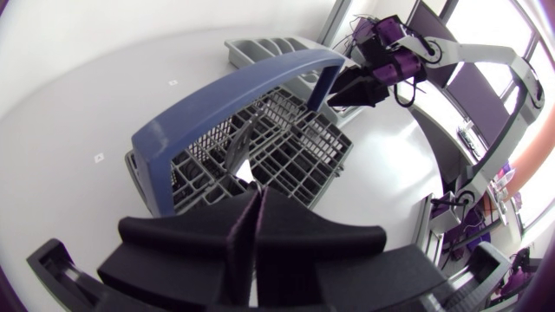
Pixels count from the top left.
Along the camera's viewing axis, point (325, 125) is 25 centimeters out.
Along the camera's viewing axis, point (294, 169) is 19 centimeters out.
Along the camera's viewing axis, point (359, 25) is 113 centimeters out.
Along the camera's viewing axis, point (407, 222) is 33 centimeters out.
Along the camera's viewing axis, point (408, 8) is 127 centimeters out.
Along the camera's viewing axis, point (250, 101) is 9 centimeters out.
